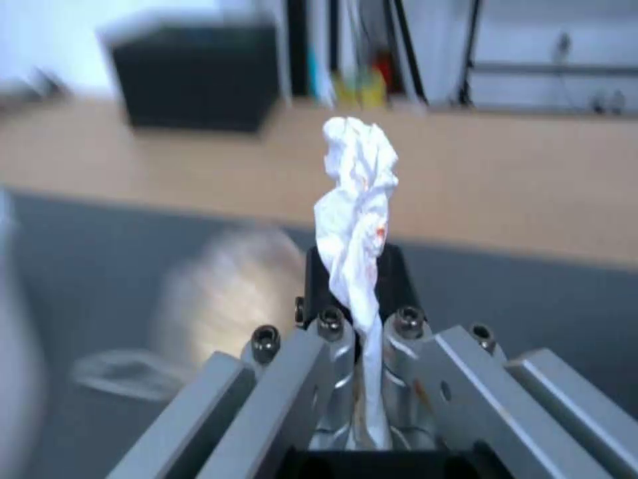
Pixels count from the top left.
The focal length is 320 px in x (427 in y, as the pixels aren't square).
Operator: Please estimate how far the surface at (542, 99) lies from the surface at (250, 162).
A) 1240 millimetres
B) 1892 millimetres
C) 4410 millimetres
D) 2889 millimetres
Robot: D)
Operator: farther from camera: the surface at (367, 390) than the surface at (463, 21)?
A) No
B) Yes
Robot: A)
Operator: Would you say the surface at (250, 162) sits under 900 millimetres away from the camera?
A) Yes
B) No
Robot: A)
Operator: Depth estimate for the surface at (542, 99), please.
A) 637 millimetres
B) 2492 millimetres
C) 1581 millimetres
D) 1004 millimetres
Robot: B)
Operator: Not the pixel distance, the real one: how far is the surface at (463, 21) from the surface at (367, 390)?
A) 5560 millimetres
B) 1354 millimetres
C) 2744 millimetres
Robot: C)
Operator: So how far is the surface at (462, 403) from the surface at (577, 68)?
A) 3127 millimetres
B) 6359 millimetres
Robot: A)
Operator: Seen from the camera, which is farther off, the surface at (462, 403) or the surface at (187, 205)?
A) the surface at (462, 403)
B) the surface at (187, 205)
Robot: B)
